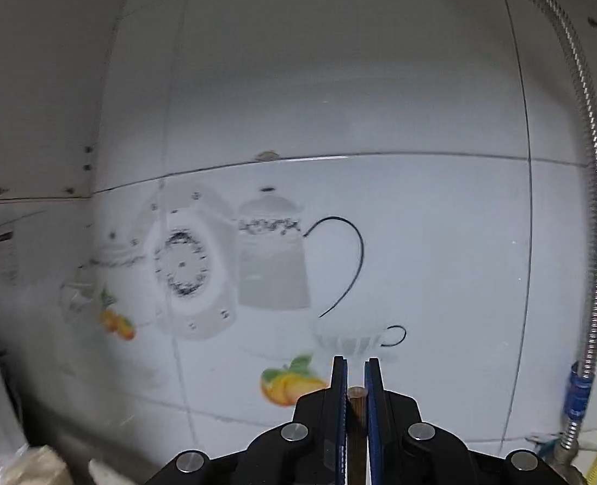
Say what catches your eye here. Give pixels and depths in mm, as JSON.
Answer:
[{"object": "tiled wall", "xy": [352, 186], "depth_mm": 255}]

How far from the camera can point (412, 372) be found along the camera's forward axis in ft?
0.81

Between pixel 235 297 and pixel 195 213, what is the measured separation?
86 mm

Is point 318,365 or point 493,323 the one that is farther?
point 318,365

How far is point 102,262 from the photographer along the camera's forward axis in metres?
0.35

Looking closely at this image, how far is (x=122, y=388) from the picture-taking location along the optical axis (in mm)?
360

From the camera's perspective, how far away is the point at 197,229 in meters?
0.30

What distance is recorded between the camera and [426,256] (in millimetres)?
240

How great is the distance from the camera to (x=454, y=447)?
2.33 inches

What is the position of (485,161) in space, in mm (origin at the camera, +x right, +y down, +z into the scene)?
(139, -66, 222)

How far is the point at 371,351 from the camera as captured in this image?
258mm

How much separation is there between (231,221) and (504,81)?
10.17 inches

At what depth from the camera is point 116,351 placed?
35.6 centimetres

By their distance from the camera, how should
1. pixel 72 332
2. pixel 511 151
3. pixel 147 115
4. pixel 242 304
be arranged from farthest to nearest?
1. pixel 72 332
2. pixel 147 115
3. pixel 242 304
4. pixel 511 151

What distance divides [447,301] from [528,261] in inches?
2.90

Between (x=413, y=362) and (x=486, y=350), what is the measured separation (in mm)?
62

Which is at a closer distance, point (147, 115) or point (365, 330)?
point (365, 330)

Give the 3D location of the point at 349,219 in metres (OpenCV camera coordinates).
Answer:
(0.039, -0.018, 0.257)
